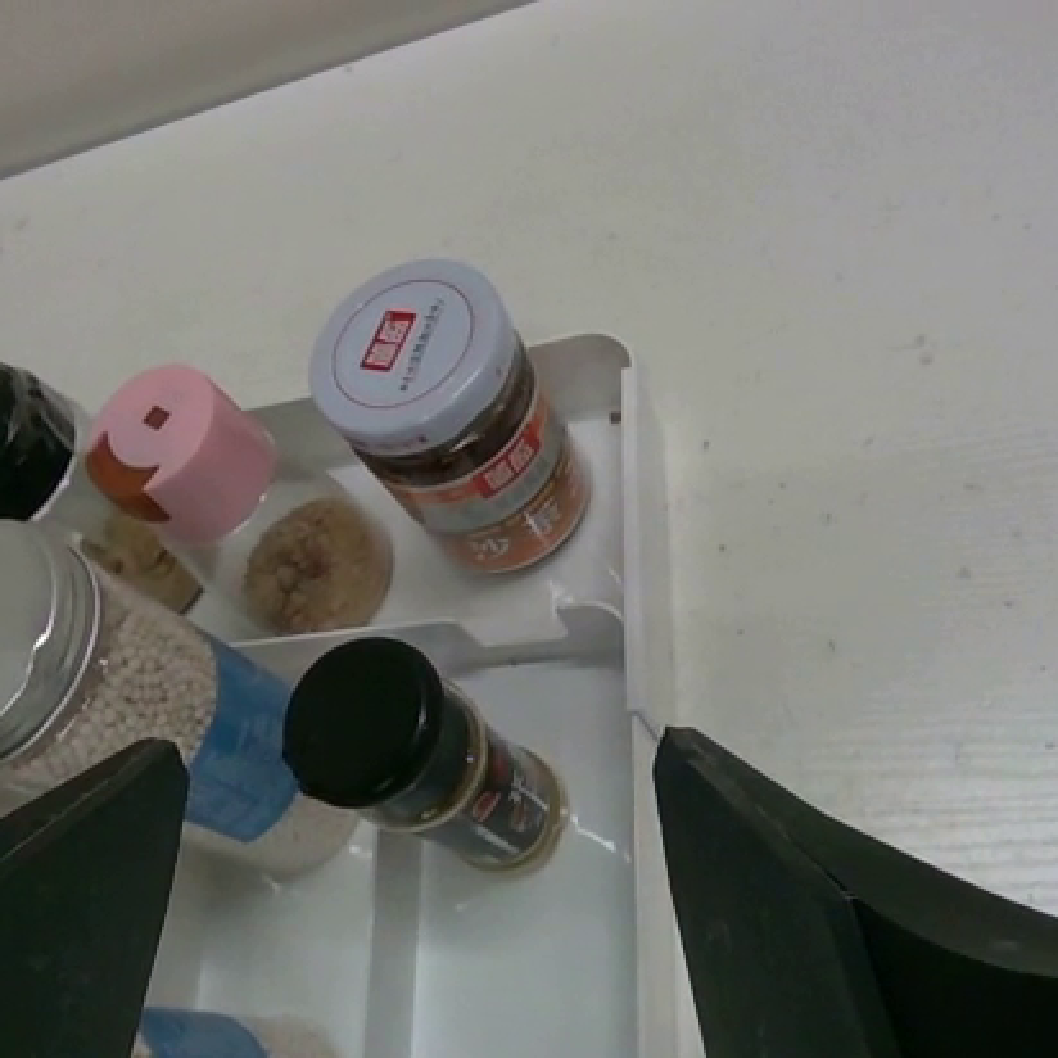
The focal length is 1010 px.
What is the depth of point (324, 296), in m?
0.456
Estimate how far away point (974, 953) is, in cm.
6.6
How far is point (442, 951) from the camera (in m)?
0.311
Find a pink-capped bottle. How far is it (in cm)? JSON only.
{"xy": [273, 532], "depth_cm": 34.4}
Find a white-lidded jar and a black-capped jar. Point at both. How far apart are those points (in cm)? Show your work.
White-lidded jar: at (21, 666), depth ~ 21.5 cm
Black-capped jar: at (386, 743), depth ~ 22.5 cm
Difference across the image ~ 7.9 cm
Depth difference = 22.5 - 21.5 = 1.0 cm
Distance = sqrt(difference across the image**2 + depth difference**2) = sqrt(7.9**2 + 1.0**2) = 8.0 cm
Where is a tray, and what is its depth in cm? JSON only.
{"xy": [494, 1007], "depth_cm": 29.9}
